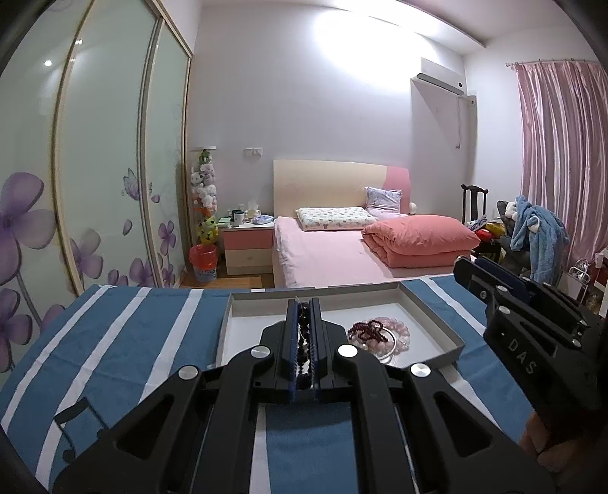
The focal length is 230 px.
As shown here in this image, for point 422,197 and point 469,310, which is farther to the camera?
point 422,197

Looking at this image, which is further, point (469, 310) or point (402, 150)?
point (402, 150)

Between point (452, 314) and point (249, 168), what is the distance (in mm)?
2119

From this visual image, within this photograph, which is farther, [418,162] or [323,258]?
[418,162]

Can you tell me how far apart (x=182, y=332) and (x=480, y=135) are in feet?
11.647

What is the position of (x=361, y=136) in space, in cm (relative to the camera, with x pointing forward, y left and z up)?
(218.8, -60.8, 114.7)

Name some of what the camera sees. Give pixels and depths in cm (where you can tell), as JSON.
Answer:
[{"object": "flowered sliding wardrobe", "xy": [95, 171]}, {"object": "pink bed", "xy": [342, 251], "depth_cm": 151.2}]

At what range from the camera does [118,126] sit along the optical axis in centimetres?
84.7

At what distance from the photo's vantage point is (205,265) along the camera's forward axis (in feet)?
6.167

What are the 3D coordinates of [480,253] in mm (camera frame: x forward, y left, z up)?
(1927, -1834, -65)

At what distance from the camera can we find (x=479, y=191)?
2107mm

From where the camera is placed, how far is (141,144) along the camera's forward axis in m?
1.126

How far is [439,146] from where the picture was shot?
234.9 cm

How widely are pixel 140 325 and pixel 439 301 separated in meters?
0.575

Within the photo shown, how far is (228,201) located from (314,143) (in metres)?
1.012

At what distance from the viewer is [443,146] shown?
7.732ft

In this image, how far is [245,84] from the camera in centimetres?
184.1

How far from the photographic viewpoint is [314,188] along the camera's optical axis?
7.277 ft
